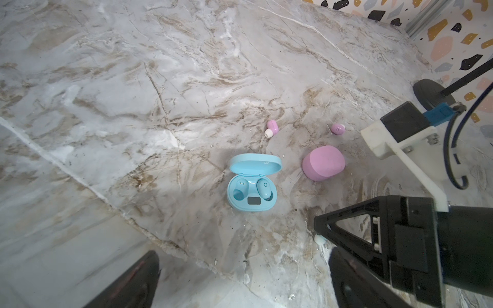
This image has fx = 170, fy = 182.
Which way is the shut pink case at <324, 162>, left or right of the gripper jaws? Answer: right
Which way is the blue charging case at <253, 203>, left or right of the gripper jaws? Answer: right
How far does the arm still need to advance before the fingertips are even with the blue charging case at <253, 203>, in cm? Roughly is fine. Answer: about 9 cm
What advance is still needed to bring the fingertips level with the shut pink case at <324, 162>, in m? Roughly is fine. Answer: about 0.14 m
